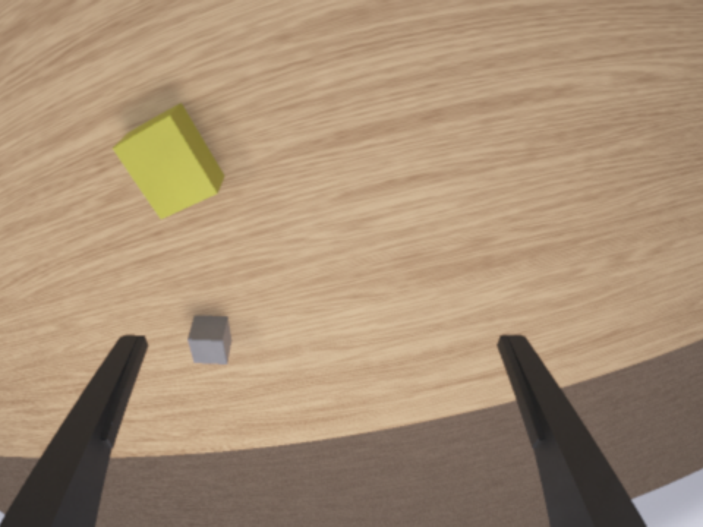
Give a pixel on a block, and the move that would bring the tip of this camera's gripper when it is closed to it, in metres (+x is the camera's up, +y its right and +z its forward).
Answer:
[170, 161], offset (0.083, -0.098, 0.119)

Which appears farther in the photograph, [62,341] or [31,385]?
[31,385]

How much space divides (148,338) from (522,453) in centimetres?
267.6

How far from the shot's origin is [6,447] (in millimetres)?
509

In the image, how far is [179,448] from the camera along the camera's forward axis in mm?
487

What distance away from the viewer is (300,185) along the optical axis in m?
0.29

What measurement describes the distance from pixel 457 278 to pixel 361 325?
0.290ft

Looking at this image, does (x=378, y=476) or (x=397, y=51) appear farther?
(x=378, y=476)

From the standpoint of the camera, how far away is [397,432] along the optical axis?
2.19 m

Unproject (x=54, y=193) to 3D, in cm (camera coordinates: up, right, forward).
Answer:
(5.1, -21.6, 27.6)

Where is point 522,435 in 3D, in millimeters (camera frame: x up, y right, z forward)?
(-978, 988, 2332)

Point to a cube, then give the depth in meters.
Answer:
(210, 340), 0.333 meters

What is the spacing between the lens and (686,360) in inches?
82.17

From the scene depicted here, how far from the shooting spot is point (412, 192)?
29.8cm

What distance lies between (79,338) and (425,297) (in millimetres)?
317

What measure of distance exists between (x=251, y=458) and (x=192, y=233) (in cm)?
232.8

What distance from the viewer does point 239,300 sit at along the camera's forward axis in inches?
13.66

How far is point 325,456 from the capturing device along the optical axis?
2305mm
